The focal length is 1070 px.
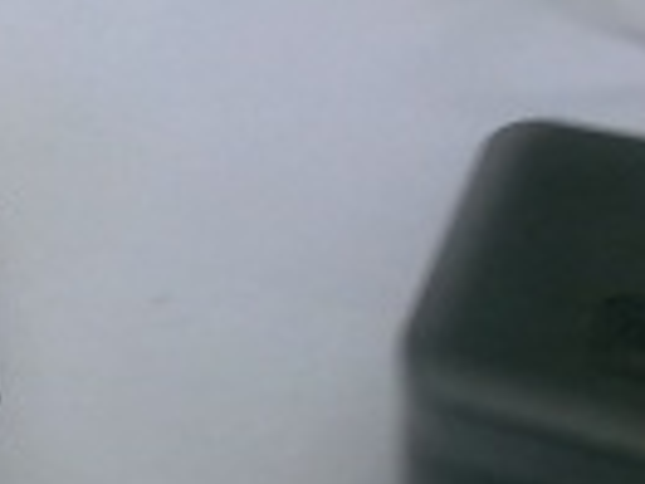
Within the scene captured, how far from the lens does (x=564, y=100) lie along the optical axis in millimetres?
267

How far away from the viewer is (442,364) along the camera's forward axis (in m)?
0.135

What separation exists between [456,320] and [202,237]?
0.352 feet

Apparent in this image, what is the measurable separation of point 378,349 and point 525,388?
3.17 inches

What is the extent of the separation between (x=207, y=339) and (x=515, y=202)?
8.2cm

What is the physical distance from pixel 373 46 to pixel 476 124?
44 millimetres

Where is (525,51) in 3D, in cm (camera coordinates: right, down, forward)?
(5.4, -5.1, 28.3)

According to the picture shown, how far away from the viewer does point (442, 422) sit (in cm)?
13.5

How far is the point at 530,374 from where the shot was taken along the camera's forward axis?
13.2 cm

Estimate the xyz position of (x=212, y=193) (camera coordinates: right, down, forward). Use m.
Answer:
(-0.026, -0.012, 0.248)

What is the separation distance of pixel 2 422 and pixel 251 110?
10.6cm

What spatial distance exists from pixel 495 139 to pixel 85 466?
0.094 metres

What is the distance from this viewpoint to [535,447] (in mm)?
131

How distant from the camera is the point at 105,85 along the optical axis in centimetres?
28.3

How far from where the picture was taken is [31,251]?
23.6 centimetres

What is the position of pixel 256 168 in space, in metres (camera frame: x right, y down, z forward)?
(-0.016, -0.018, 0.253)

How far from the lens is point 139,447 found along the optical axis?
0.196 meters

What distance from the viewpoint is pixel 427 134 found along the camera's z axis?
0.849 feet
